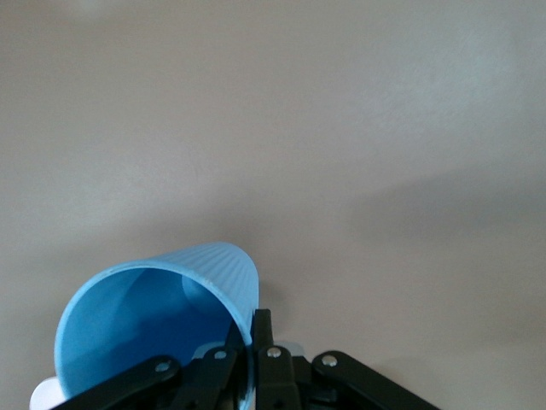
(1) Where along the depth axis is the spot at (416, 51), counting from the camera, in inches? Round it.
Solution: It's roughly 15 inches from the lens.
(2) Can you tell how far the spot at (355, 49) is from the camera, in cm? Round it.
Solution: I'd estimate 40 centimetres.
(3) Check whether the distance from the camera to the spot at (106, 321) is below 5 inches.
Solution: No.
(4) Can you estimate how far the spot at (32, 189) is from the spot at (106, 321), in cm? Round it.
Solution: Around 45 centimetres.
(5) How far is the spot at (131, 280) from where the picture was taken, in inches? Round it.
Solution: Its depth is about 7 inches.
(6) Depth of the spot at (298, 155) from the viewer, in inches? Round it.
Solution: About 17 inches from the camera.
